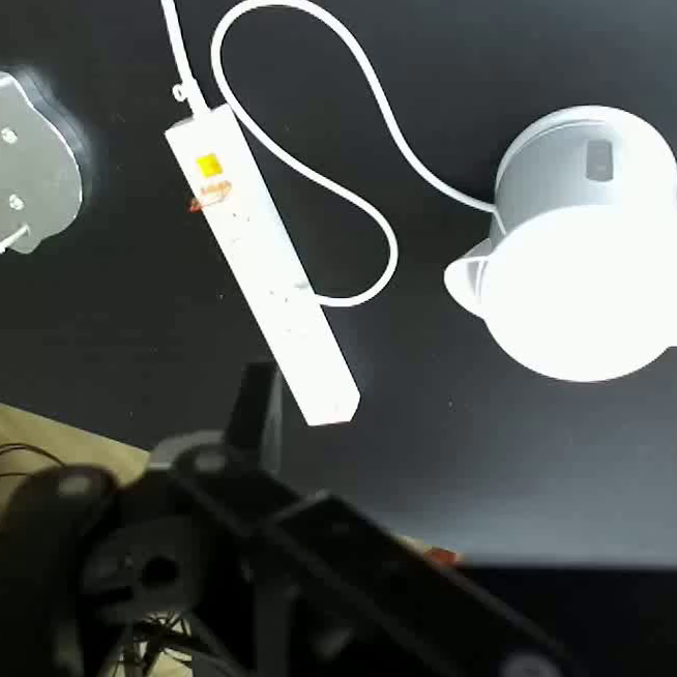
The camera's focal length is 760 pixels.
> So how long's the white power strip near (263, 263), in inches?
around 13.0 inches
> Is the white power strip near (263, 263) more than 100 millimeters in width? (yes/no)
no
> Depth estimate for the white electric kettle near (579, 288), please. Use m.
around 0.458 meters
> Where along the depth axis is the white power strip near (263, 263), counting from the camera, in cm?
around 69.3 centimeters
